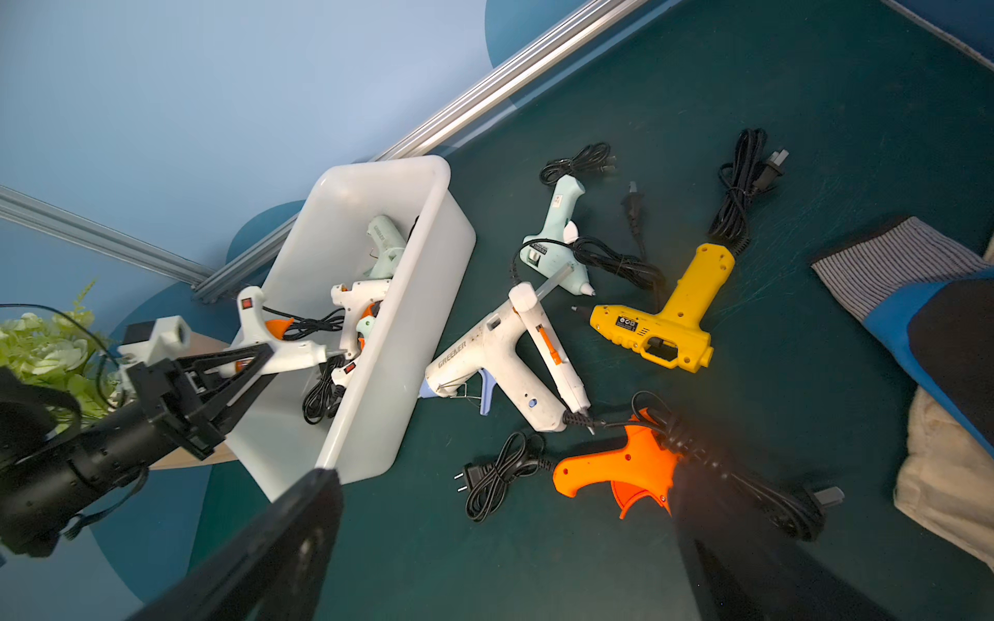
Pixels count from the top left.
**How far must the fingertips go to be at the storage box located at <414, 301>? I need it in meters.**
0.339

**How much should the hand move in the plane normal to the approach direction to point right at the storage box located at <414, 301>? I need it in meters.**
left 0.102, then down 0.106

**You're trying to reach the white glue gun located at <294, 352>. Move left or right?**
left

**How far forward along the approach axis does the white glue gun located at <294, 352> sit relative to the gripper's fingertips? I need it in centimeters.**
25.6

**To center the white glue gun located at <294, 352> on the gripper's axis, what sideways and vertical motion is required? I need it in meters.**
left 0.230, then down 0.140

